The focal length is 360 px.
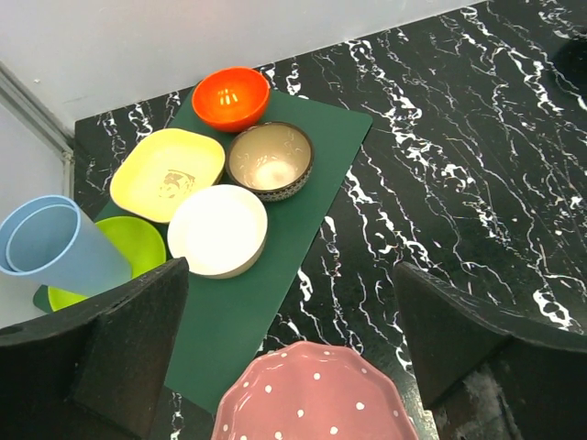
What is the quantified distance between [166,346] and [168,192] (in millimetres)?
418

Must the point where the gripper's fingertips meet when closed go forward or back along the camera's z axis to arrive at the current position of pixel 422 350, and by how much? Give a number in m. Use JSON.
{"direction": "back", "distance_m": 0.034}

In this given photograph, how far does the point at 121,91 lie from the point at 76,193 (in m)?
0.190

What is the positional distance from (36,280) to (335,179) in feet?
1.177

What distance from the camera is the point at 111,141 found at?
580 mm

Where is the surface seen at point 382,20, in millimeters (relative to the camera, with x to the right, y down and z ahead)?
(155, -357, 623)

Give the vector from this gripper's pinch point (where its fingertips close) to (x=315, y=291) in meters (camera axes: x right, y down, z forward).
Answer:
(0.027, 0.062, 0.273)

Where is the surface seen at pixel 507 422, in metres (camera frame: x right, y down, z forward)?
(0.043, 0.040, 0.072)

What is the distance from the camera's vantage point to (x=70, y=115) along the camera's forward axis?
23.68 inches

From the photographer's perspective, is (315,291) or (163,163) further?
(163,163)

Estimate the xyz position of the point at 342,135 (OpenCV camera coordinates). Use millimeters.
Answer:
(71, -130, 528)

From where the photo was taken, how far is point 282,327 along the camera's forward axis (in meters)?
0.406

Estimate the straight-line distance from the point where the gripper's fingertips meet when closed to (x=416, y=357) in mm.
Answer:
58

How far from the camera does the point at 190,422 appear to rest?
369 mm

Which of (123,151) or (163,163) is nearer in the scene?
(163,163)

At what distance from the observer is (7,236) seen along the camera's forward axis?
353 millimetres

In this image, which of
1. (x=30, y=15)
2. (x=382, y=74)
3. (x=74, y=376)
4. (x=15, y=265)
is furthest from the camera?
(x=382, y=74)

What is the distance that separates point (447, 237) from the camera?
43.6 centimetres

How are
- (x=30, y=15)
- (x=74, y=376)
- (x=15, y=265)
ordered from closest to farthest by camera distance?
(x=74, y=376), (x=15, y=265), (x=30, y=15)

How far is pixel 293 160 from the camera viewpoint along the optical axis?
0.484m

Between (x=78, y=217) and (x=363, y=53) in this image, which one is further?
(x=363, y=53)

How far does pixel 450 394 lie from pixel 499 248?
38.5cm

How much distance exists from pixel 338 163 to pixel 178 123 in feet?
0.898

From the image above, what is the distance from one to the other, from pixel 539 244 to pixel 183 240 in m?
0.418

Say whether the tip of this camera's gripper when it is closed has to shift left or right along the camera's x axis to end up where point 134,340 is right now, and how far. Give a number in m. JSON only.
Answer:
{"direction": "left", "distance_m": 0.043}

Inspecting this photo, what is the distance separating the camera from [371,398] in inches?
13.85

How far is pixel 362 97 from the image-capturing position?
56.3 centimetres
